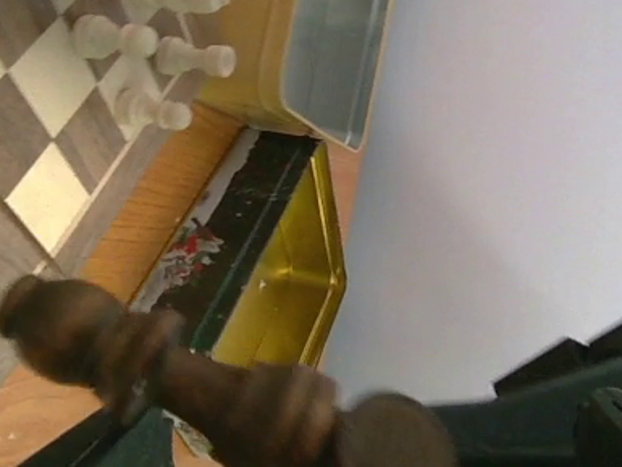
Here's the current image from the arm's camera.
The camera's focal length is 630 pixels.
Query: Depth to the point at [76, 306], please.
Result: 8.2 cm
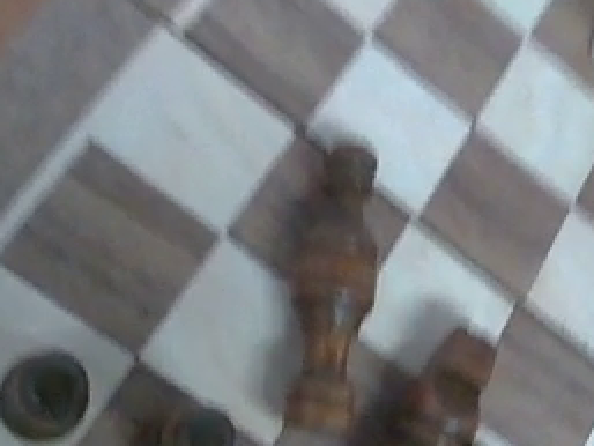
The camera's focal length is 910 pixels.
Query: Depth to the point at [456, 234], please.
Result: 19.8 cm
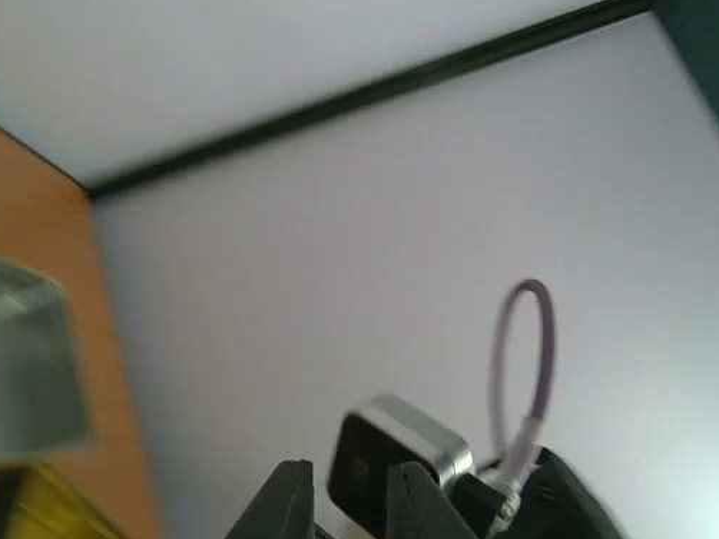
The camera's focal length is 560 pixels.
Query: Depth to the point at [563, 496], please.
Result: 24.2 cm
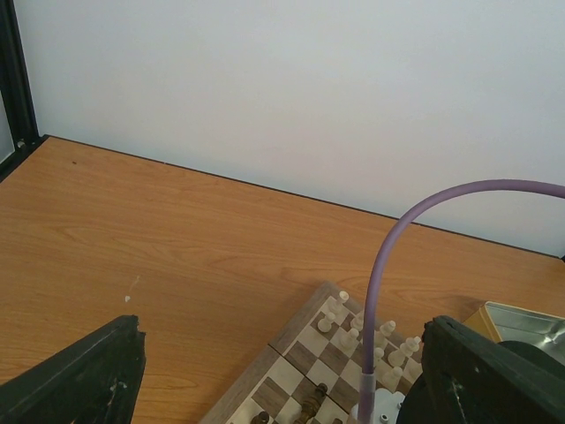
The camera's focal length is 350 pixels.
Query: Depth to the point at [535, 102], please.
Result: 57.3 cm
